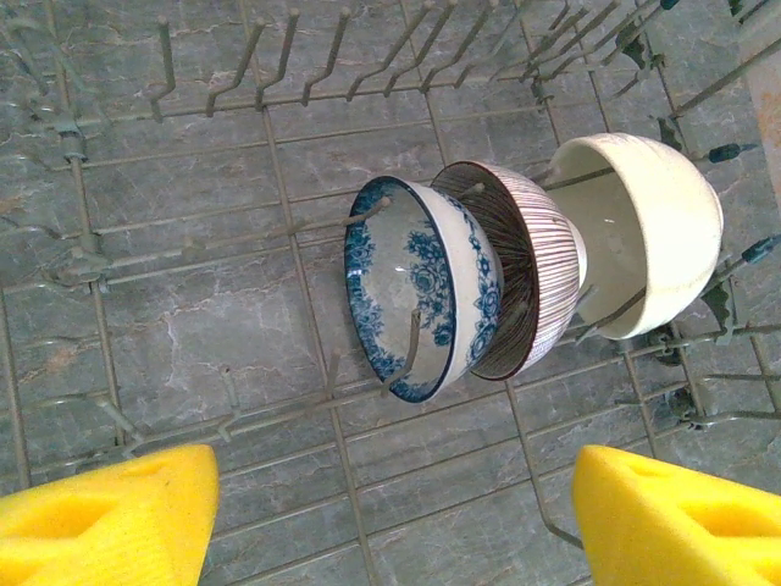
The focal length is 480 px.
To drag the brown fine-ribbed bowl located at <527, 228> toward the centre of the photo, which way should it be pulled, right or left? -> left
In which direction, left or right, would the dish rack located at <115, 263> travel across the frame if it were taken away from the middle? -> left
